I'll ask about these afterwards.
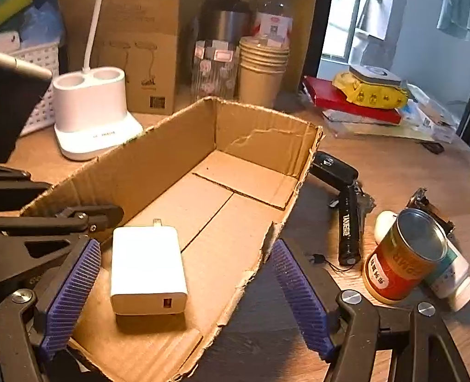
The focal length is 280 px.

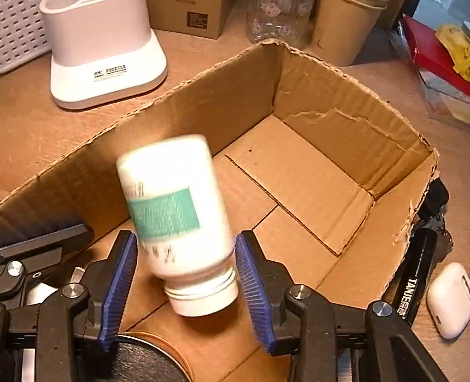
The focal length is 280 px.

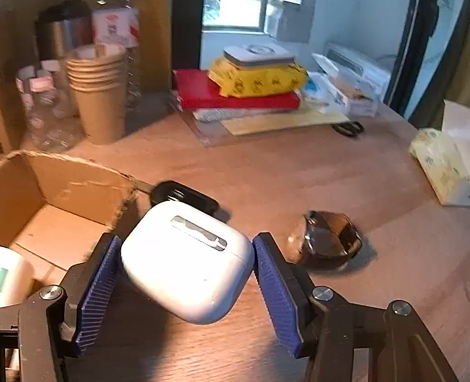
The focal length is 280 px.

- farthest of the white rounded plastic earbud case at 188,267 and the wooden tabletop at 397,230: The wooden tabletop.
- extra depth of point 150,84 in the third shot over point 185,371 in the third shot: 25.7 centimetres.
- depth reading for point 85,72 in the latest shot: 25.0 centimetres.
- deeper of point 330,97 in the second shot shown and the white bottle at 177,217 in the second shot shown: Point 330,97 in the second shot shown.
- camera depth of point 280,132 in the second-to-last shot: 20.7 centimetres.
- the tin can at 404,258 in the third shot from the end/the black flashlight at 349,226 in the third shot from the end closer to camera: The tin can.
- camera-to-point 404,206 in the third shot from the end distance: 31.1 centimetres.
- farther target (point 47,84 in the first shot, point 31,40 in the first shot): Point 31,40 in the first shot.
